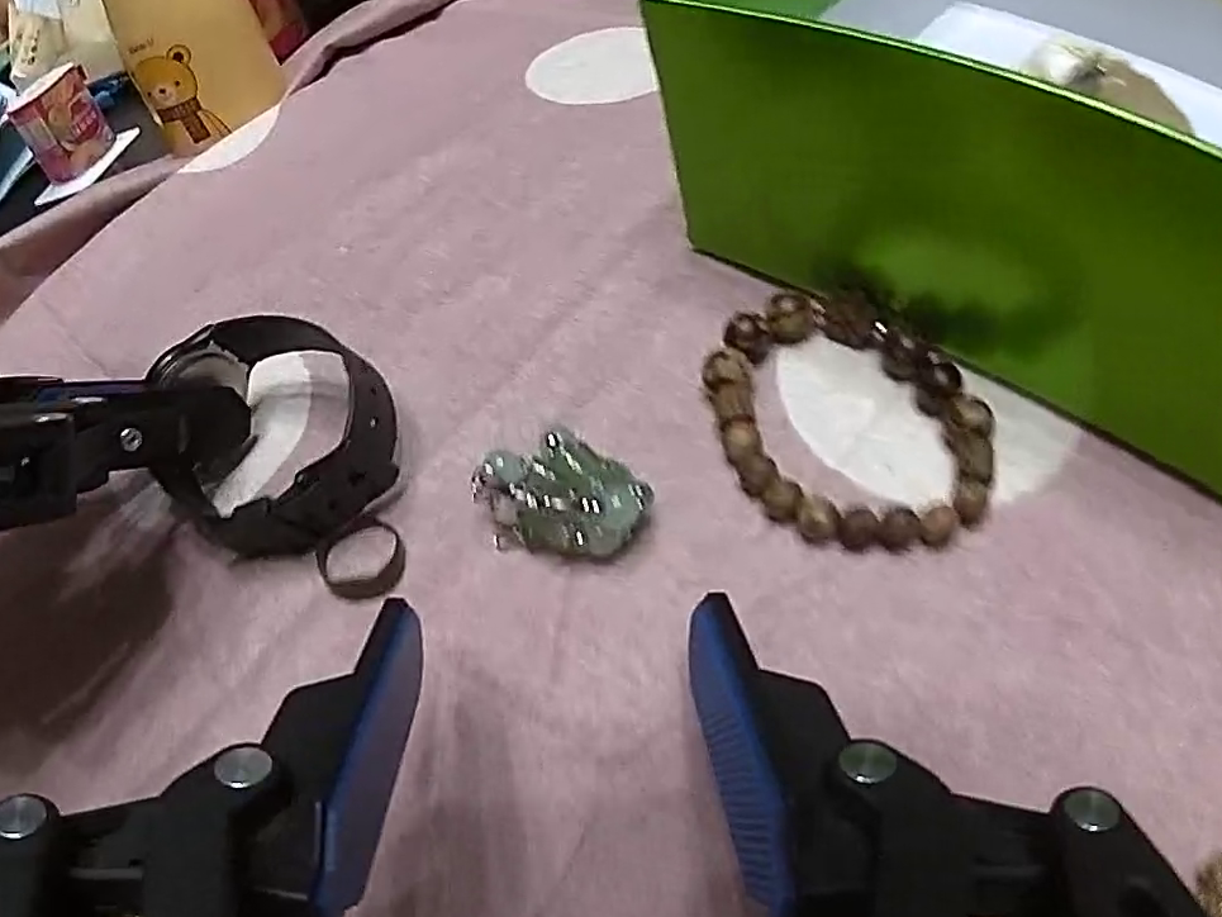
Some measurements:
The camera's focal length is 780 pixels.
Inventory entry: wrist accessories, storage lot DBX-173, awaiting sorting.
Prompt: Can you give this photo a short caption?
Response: Accessories on a pink spotted cloth

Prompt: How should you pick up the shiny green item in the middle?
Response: Gently, with a light, steady grip

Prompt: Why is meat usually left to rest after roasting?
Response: So it keeps its juices

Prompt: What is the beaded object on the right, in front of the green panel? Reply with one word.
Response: Bracelet

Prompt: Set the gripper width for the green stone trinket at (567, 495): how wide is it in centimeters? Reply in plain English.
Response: Approximately 2.5 cm.

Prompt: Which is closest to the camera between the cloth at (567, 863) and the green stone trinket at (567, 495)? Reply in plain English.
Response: Should be the cloth.

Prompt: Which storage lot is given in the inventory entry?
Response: The storage lot is DBX-173.

